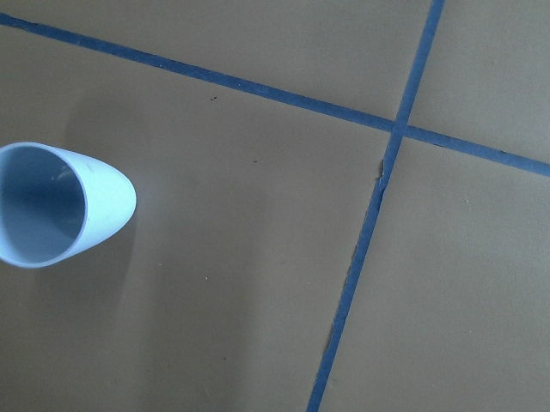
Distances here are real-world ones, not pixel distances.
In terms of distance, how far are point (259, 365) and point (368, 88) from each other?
0.846 feet

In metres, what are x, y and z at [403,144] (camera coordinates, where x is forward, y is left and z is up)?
(0.336, -0.108, 0.051)

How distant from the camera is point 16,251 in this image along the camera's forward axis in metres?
0.26

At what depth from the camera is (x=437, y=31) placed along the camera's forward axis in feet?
1.08

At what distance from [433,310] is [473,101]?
180 millimetres

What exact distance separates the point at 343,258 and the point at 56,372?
28.1cm

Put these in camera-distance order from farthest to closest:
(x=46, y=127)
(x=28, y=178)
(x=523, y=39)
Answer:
(x=46, y=127), (x=523, y=39), (x=28, y=178)

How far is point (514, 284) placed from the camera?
0.34m

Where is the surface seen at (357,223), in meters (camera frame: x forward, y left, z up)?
(0.341, -0.070, -0.016)

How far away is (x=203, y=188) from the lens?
347mm

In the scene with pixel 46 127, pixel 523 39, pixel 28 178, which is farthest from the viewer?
pixel 46 127

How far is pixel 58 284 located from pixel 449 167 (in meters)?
0.36

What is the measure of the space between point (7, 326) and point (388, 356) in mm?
346

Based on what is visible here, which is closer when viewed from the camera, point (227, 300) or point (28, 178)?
point (28, 178)

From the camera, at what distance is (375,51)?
333mm

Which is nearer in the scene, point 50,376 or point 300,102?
point 300,102

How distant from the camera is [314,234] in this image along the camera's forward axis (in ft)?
1.13

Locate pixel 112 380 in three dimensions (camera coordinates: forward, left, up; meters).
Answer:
(0.360, 0.149, -0.160)

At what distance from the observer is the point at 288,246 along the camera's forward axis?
34.5 cm

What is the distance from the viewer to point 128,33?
1.127 feet

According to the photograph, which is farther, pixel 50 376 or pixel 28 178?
pixel 50 376

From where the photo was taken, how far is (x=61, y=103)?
350 millimetres

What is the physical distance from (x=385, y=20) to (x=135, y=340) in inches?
13.89
